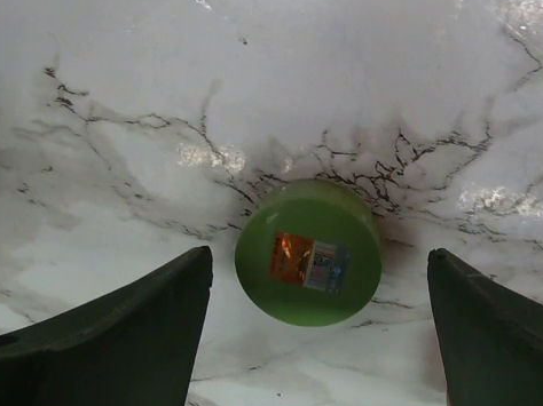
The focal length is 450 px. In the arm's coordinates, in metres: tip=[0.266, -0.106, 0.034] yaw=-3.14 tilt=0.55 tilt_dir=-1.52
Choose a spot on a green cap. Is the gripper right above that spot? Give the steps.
Green cap: at (308, 223)
Going straight down, the gripper lands at: (318, 259)
Offset right in the picture ≈ -0.003 m
Offset up in the picture ≈ 0.014 m
Picture right, in the arm's axes = (cos(yaw), sin(yaw)) = (cos(-3.14), sin(-3.14)) = (-1.000, -0.002)
Picture up, in the arm's axes = (-sin(yaw), cos(yaw)) = (0.002, -1.000)
Move = offset right × picture right + offset up × picture up = -0.003 × (-1.000, -0.002) + 0.014 × (0.002, -1.000) = (0.003, -0.014) m
New position = tip + move = (0.266, -0.106) + (0.003, -0.014) = (0.269, -0.120) m
Distance to move = √(0.003² + (-0.014)²) = 0.014 m
Lined up (within 0.02 m)? 0.014 < 0.02, so yes
